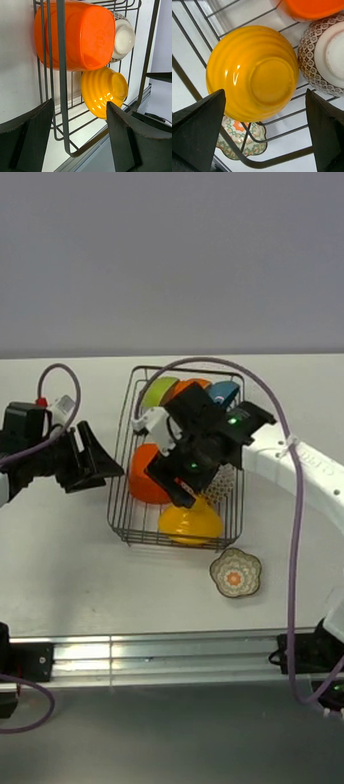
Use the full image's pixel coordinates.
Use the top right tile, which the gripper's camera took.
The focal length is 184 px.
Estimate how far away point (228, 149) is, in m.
0.327
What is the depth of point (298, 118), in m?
0.332
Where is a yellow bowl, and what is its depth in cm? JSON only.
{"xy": [253, 79], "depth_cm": 19.0}
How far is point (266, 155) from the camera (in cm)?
37.0
